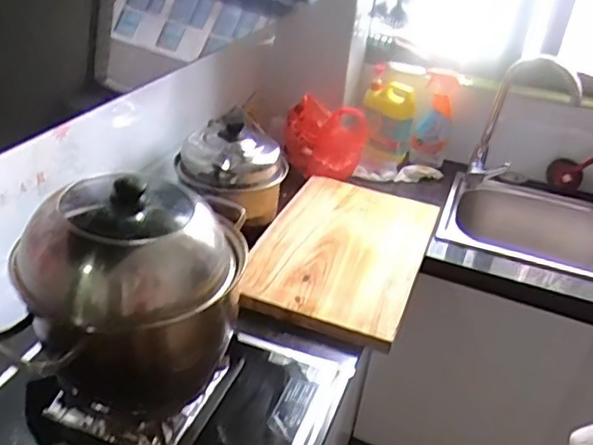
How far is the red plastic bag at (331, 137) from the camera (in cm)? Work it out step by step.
Opposite edges: (307, 94), (307, 177)
Physical size: about 20.6 cm
Size in the image = 177 - 94 = 83 px
Focal length: about 590 px
Distance = focal length * physical size / size in the image = 590 * 20.6 / 83 = 146.4 cm
